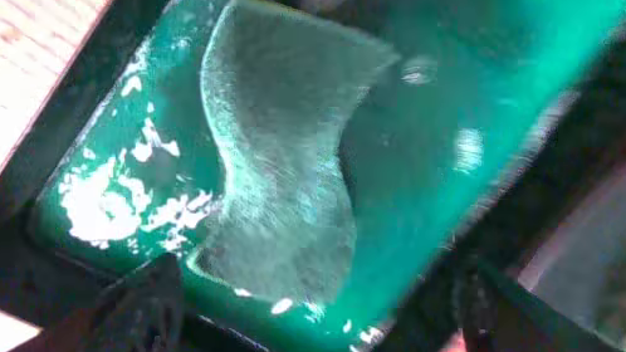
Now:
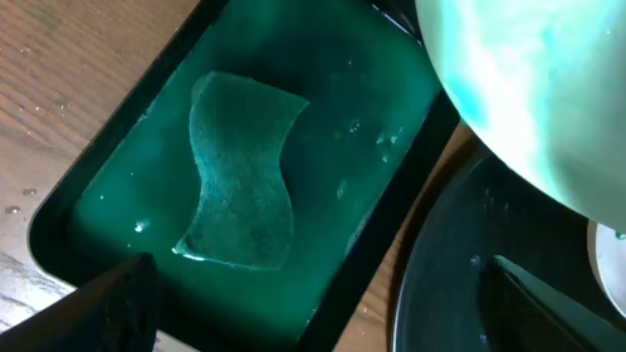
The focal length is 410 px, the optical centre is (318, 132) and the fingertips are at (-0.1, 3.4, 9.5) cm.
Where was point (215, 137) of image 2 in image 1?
[240, 110]
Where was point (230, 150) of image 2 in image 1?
[262, 133]
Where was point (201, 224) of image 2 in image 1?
[224, 235]
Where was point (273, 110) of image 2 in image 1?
[334, 66]
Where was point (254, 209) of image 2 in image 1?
[296, 222]
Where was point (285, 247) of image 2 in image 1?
[344, 269]
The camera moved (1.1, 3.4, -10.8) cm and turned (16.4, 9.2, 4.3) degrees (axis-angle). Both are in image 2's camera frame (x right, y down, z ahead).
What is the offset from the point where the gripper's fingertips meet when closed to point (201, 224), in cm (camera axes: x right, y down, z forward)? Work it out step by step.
Same point in image 1: (224, 235)
Lens distortion: small
With the camera's turn undone = (224, 235) rotated by (-16.4, -9.2, -4.3) degrees = (148, 395)
Shift in y = 395 - 224 = 171 px
Pixels from centre = 395 - 132 = 263 px
Depth = (focal length * move down - pixels from centre * move ahead) / shift = (410 * 3.4 - 263 * (-10.8)) / 171 = (1394 - (-2840.4)) / 171 = 4234.4 / 171 = 24.8 cm
Right of the camera = (x - centre x) * depth / focal length = (201 - 318) * 24.8 / 410 = -7.1 cm
Down from the camera = (y - centre y) * depth / focal length = (224 - 132) * 24.8 / 410 = 5.6 cm
From the fingertips = (right, down, depth) - fingertips = (-7.1, 5.6, 24.8) - (-0.1, 3.4, 9.5) = (-7.0, 2.2, 15.3) cm
If I closed now, would that point be between the fingertips? no
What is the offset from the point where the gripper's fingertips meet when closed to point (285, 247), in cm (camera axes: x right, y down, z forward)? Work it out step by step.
Same point in image 1: (344, 269)
Lens distortion: small
With the camera's turn undone = (344, 269) rotated by (-16.4, -9.2, -4.3) degrees = (293, 418)
Shift in y = 418 - 247 = 171 px
Pixels from centre = 418 - 132 = 286 px
Depth = (focal length * move down - pixels from centre * move ahead) / shift = (410 * 3.4 - 286 * (-10.8)) / 171 = (1394 - (-3088.8)) / 171 = 4482.8 / 171 = 26.2 cm
Right of the camera = (x - centre x) * depth / focal length = (285 - 318) * 26.2 / 410 = -2.1 cm
Down from the camera = (y - centre y) * depth / focal length = (247 - 132) * 26.2 / 410 = 7.3 cm
From the fingertips = (right, down, depth) - fingertips = (-2.1, 7.3, 26.2) - (-0.1, 3.4, 9.5) = (-2.0, 3.9, 16.7) cm
If I closed now, would that point be between the fingertips? no
